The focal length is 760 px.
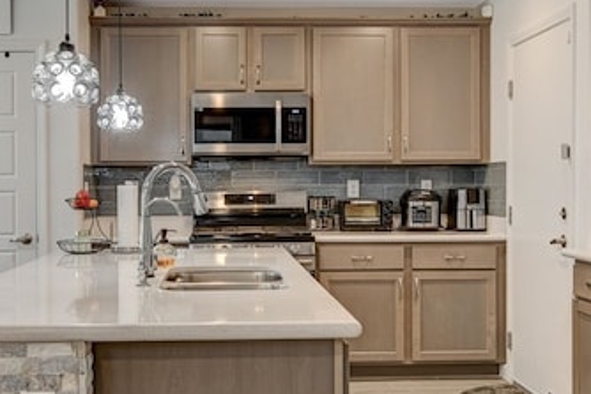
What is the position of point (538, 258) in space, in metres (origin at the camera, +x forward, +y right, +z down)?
(4.44, 1.39, 0.36)

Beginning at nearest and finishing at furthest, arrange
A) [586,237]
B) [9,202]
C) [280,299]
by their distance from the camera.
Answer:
[280,299] < [586,237] < [9,202]

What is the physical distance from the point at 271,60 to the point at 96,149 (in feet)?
4.39

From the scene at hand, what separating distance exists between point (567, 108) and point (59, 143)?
9.81 ft

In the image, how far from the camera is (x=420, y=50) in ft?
17.4

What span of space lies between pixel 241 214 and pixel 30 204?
4.67 ft

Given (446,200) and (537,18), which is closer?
(537,18)

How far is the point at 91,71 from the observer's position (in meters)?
2.84

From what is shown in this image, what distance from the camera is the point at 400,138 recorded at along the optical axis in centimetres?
530

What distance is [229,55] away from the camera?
16.9 ft

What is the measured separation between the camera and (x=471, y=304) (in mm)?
5013

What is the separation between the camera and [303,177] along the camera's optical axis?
18.0ft

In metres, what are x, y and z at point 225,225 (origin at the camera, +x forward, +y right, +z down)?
(5.24, -0.49, 0.20)

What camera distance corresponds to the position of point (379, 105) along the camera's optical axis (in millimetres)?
5275

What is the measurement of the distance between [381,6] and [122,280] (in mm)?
3535

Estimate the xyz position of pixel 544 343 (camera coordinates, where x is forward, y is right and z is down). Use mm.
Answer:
(4378, 1400, 830)

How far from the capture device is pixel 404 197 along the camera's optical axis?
5.54 metres

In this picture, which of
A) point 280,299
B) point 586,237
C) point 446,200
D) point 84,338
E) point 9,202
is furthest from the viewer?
point 446,200

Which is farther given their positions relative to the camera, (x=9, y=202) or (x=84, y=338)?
(x=9, y=202)

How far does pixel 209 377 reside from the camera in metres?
1.85

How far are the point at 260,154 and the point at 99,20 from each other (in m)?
1.41

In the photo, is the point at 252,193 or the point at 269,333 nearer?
the point at 269,333

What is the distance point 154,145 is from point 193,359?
3423mm
